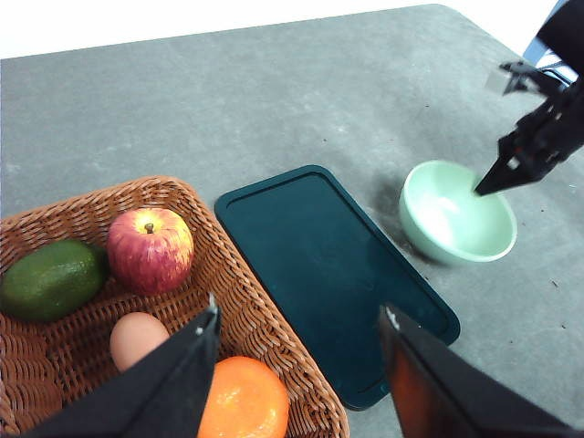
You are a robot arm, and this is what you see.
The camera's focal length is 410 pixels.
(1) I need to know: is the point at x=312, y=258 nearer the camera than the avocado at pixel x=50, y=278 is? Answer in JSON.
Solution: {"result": false}
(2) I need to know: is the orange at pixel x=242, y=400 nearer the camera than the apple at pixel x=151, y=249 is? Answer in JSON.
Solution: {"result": true}
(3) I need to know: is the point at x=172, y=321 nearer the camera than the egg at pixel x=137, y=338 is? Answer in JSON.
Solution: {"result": false}
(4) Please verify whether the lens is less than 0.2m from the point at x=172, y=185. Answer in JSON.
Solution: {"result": false}
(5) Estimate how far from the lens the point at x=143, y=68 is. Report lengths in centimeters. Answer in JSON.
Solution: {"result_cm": 61.4}
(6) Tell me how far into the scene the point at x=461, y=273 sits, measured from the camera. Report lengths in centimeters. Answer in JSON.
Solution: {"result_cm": 49.7}
